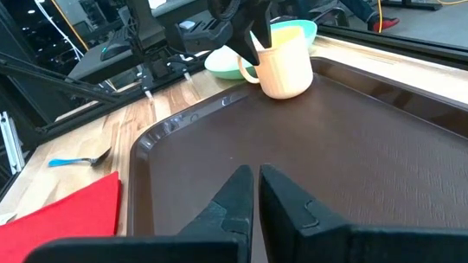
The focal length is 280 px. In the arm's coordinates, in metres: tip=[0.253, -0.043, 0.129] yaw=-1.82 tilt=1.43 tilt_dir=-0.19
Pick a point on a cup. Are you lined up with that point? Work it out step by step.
Cup: at (285, 64)
Spot straight below the gripper: below the picture
Gap right in the picture ≈ 0.050 m
Gap up in the picture ≈ 0.317 m
Picture right, in the arm's axes = (cos(yaw), sin(yaw)) = (cos(-1.82), sin(-1.82)) = (-0.247, -0.969)
Picture up, in the arm's axes = (-sin(yaw), cos(yaw)) = (0.969, -0.247)
Move = gap right × picture right + gap up × picture up = 0.050 × (-0.247, -0.969) + 0.317 × (0.969, -0.247) = (0.295, -0.127) m
Target = tip + move = (0.253, -0.043) + (0.295, -0.127) = (0.548, -0.170) m
Distance to move = √(0.295² + (-0.127)²) = 0.321 m
Lined up (within 0.02 m)? 0.321 ≥ 0.02, so no
